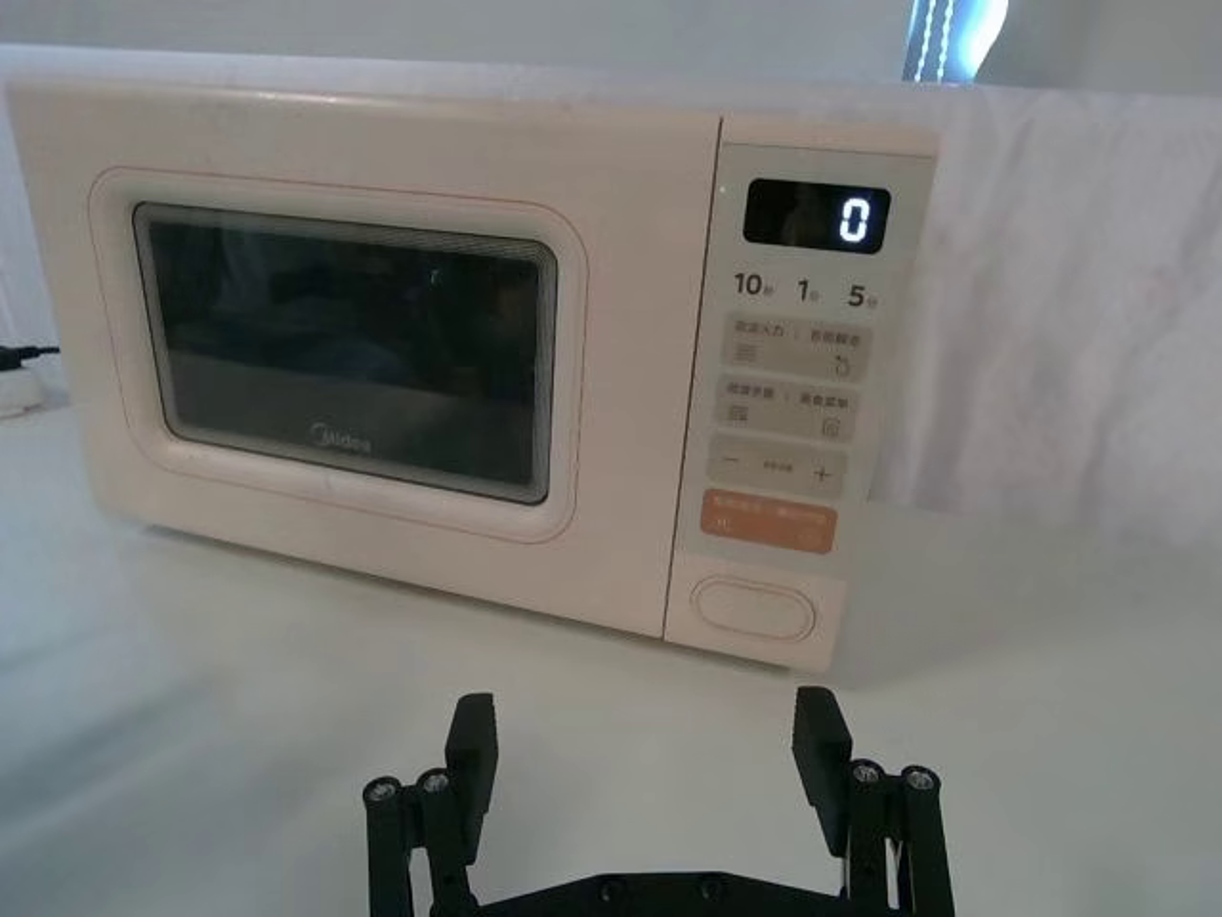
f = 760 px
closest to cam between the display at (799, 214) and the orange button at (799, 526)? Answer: the display
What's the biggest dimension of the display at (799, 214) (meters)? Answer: around 0.05 meters
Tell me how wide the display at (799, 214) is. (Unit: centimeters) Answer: Approximately 2 centimeters.
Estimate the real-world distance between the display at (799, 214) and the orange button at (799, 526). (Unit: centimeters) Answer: Roughly 13 centimeters in a straight line.
